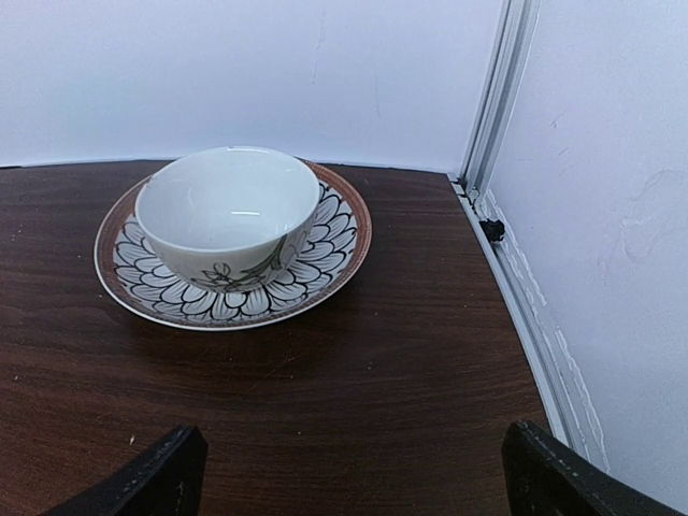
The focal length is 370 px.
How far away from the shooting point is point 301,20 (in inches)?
12.83

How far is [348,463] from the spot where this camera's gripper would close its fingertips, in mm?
95

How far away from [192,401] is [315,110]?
0.330 meters

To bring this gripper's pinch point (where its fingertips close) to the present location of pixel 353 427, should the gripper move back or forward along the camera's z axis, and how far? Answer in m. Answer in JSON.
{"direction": "forward", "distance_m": 0.094}

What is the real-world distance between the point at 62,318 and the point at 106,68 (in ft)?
1.004

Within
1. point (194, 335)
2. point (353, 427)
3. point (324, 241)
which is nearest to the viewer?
point (353, 427)

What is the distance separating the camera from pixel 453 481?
165 mm

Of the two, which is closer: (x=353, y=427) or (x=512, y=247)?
(x=353, y=427)

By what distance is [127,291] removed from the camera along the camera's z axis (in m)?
0.203

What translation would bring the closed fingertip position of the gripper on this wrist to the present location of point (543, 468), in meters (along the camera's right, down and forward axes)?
(0.047, -0.001, -0.020)

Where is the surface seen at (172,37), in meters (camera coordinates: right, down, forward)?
(-0.195, -0.241, 0.320)

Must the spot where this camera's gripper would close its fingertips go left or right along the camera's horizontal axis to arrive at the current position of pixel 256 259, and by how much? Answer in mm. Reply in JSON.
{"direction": "left", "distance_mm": 50}

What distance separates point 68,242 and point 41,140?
0.256 metres

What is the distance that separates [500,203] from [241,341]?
33.1cm

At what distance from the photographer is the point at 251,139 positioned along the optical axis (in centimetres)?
40.9

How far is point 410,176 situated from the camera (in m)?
0.402

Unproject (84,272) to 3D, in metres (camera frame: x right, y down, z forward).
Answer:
(-0.216, 0.014, 0.244)

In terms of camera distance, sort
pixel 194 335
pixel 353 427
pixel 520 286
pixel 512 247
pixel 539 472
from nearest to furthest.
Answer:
pixel 539 472
pixel 353 427
pixel 194 335
pixel 520 286
pixel 512 247

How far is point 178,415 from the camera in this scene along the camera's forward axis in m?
0.177

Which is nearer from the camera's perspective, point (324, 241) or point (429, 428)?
point (429, 428)

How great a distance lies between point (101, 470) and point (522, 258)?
39.7 cm

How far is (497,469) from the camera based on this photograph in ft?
0.558

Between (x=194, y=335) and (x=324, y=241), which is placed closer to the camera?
(x=194, y=335)

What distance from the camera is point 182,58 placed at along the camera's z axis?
1.106ft

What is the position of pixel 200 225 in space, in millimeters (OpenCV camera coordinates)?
(-105, -21, 244)

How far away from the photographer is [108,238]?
229 millimetres

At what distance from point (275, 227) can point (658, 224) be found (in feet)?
0.878
